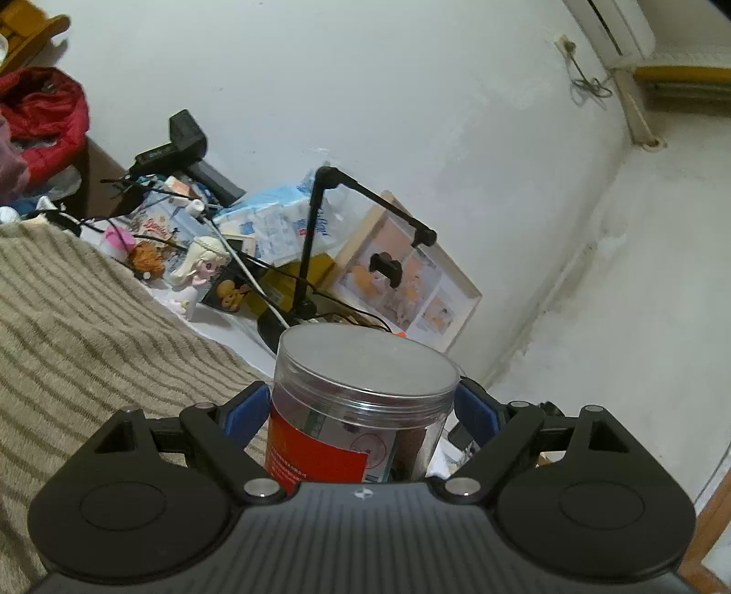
Measured from the camera, pixel <501, 74> is 68.4 centimeters away.
The photo places pixel <176, 346> at a depth of 25.0 centimeters.
The photo places pixel <372, 242> at a depth of 64.8 centimeters.
The camera's distance to pixel <542, 43> comes out to 69.1 centimeters.
In this image, the depth of pixel <244, 374> is roughly 32.4 centimeters.
